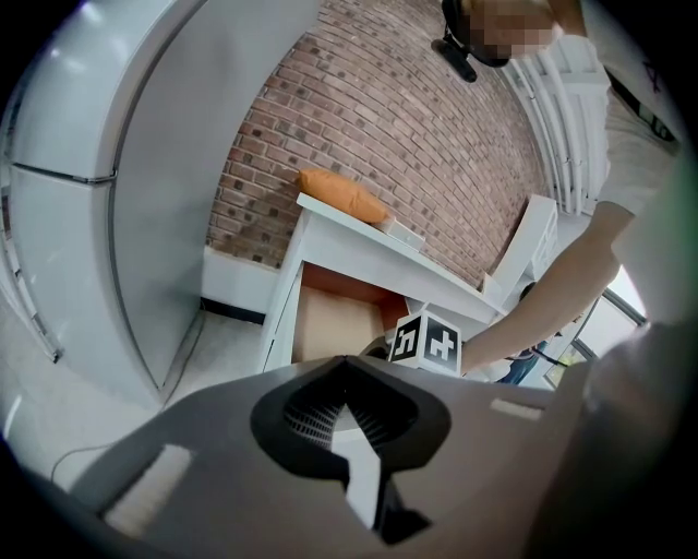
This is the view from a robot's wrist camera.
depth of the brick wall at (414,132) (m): 0.649
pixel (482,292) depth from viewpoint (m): 0.988
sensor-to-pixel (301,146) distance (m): 0.578
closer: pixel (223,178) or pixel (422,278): pixel (422,278)
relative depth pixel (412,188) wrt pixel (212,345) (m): 0.147
